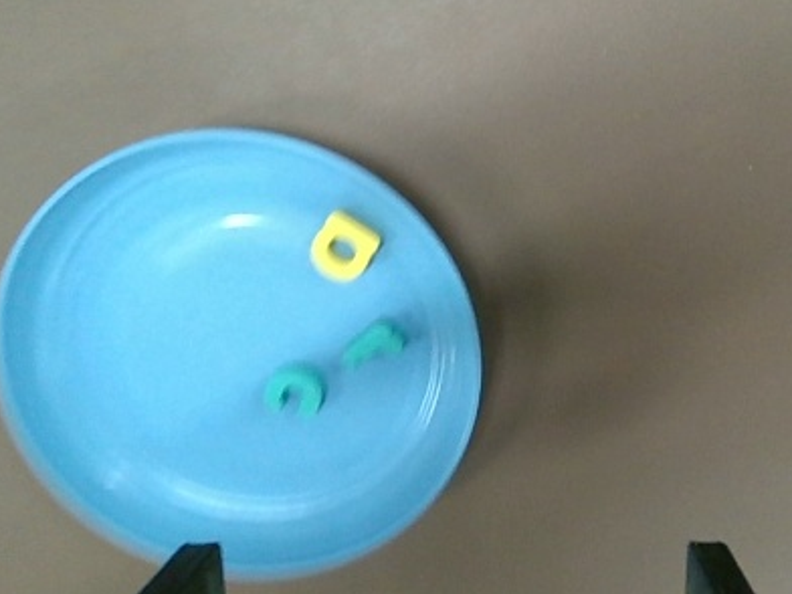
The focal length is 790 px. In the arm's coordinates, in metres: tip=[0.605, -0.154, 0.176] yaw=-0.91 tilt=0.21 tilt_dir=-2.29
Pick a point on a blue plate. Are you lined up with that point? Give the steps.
Blue plate: at (162, 304)
Where the gripper would land: (465, 305)
Offset right in the image ≈ -0.127 m
Offset up in the image ≈ -0.001 m
Image right, in the arm's axes = (cos(yaw), sin(yaw)) = (cos(-0.91), sin(-0.91)) = (0.614, -0.790)
Image up, in the arm's axes = (-sin(yaw), cos(yaw)) = (0.790, 0.614)
Move = offset right × image right + offset up × image up = -0.127 × (0.614, -0.790) + (-0.001) × (0.790, 0.614) = (-0.079, 0.100) m
Target = tip + move = (0.605, -0.154) + (-0.079, 0.100) = (0.526, -0.054) m
Distance to move = √((-0.079)² + 0.100²) = 0.127 m
Lined up (within 0.02 m)? 0.127 ≥ 0.02, so no
